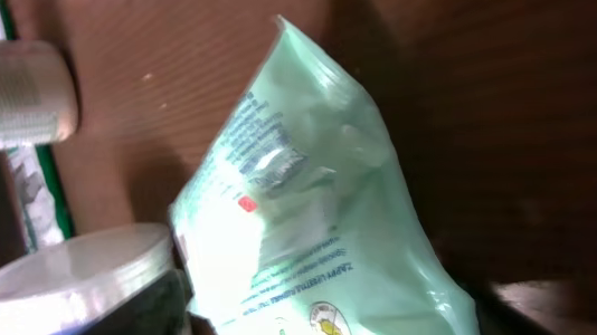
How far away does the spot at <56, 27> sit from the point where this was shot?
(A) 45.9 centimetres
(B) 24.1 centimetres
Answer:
B
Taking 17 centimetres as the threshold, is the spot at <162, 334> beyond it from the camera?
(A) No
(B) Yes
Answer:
A
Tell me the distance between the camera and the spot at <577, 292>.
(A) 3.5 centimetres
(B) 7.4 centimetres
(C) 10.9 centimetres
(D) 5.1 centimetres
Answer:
B
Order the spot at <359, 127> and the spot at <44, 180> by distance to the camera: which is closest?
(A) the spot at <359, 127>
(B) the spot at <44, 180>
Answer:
A
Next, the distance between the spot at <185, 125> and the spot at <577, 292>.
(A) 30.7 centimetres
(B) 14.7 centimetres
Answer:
B
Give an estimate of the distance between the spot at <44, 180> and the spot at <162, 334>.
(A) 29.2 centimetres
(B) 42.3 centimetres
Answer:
A
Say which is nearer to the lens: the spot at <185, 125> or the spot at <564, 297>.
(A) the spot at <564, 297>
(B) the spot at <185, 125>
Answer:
A
